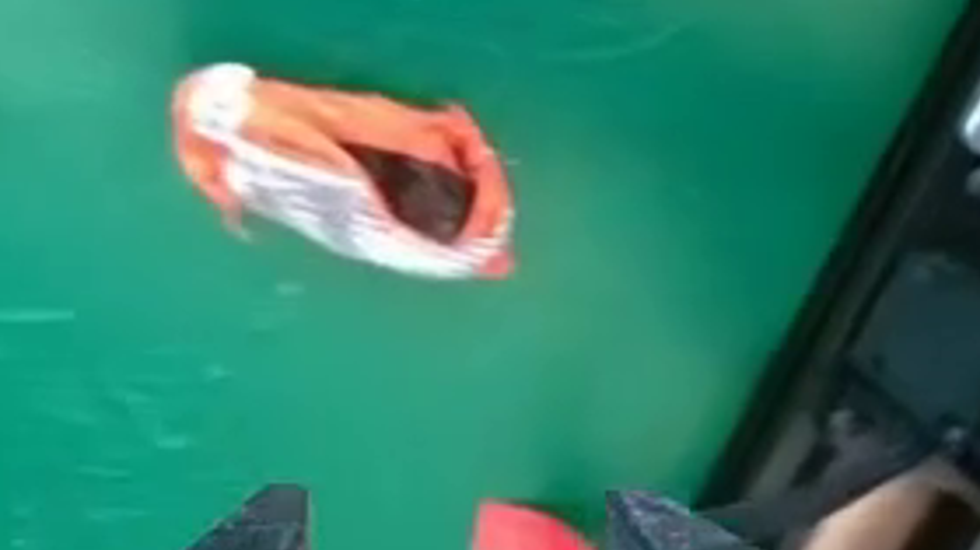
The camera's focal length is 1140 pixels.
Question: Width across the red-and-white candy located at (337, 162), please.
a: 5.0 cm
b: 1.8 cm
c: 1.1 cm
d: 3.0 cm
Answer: d

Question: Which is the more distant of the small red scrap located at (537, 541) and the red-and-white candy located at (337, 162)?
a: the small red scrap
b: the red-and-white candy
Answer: a

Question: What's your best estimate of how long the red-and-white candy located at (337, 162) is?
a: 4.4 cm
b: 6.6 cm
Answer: b

